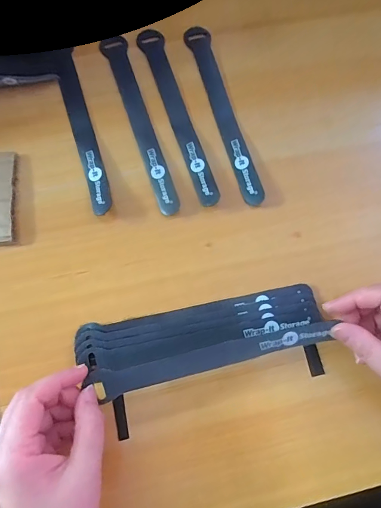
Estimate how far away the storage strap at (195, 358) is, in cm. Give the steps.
Edge pixels: (103, 387), (337, 322)
Physical span ~ 18.1 cm
Span in pixels = sqrt((337 - 103)**2 + (387 - 322)**2) = 243 px
Focal length ~ 350 px
Distance from the camera = focal length * physical span / span in pixels = 350 * 18.1 / 243 = 26.1 cm
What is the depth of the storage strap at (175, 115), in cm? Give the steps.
Edge pixels: (145, 30), (215, 204)
Physical span ~ 18.6 cm
Span in pixels = sqrt((215 - 145)**2 + (204 - 30)**2) = 188 px
Distance from the camera = focal length * physical span / span in pixels = 350 * 18.6 / 188 = 34.6 cm
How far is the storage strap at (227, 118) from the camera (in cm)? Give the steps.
Edge pixels: (192, 27), (259, 205)
Physical span ~ 19.1 cm
Span in pixels = sqrt((259 - 192)**2 + (205 - 27)**2) = 190 px
Distance from the camera = focal length * physical span / span in pixels = 350 * 19.1 / 190 = 35.2 cm
